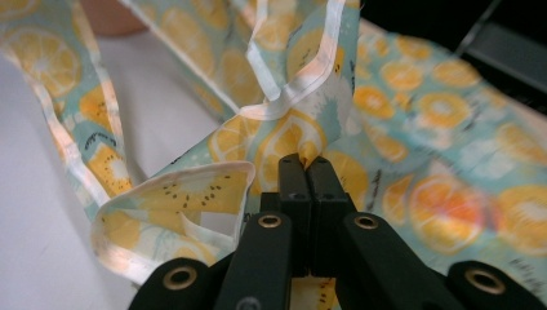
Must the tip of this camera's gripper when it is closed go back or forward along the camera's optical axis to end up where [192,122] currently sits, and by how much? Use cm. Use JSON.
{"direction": "forward", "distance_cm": 13.0}

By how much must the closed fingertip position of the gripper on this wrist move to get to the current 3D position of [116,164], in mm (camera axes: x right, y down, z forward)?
(-114, 0, 75)

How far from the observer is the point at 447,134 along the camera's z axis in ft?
0.88

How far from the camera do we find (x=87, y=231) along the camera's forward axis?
0.17 metres

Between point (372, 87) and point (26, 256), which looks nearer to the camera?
point (26, 256)

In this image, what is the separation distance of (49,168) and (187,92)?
0.406 ft

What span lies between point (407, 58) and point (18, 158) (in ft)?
1.28

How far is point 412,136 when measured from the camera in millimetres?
263

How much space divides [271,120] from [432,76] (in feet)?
0.92

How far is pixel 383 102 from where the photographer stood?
0.958ft

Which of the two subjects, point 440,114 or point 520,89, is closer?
point 440,114

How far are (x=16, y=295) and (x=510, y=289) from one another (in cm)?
21.1

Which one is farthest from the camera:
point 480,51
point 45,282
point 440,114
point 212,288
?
point 480,51

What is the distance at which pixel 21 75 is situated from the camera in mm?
249

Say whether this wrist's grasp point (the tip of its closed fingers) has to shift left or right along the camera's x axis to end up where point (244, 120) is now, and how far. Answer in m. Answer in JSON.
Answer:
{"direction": "left", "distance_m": 0.023}

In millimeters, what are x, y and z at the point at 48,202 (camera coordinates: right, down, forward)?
(-147, 31, 182)

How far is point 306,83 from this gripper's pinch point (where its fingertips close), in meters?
0.04

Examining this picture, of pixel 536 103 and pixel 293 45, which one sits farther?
pixel 536 103

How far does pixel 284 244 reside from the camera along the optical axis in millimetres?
62

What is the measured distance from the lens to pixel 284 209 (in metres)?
0.08

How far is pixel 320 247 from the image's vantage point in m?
0.08

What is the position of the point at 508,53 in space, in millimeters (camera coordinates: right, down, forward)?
(1184, -507, 1398)

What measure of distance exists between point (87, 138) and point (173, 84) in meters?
0.10

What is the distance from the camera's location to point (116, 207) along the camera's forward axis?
12.7 cm

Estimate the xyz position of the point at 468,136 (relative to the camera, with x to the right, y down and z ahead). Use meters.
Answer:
(0.188, -0.018, 0.267)

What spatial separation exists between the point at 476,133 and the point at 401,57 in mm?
126

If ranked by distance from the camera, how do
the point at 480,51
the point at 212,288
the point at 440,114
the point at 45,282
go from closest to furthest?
the point at 212,288 → the point at 45,282 → the point at 440,114 → the point at 480,51
